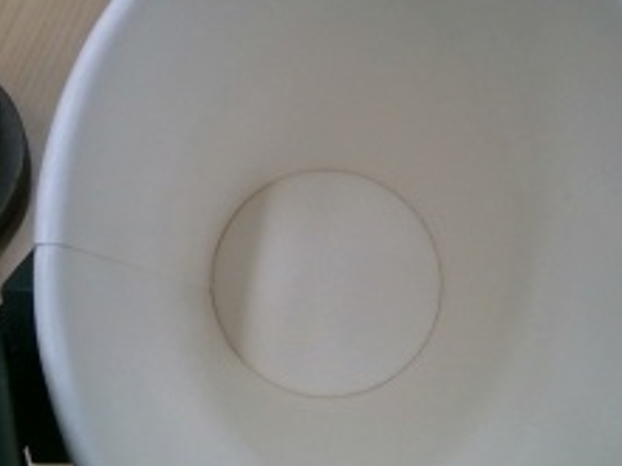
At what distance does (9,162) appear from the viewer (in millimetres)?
222

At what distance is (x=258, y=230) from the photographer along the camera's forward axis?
0.455 feet

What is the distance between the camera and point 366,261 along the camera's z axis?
137 mm

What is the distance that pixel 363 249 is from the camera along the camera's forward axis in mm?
138

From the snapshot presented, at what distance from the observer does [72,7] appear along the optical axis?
0.271 meters

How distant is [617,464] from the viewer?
0.071 meters

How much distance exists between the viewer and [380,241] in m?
0.137

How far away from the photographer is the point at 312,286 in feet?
0.451
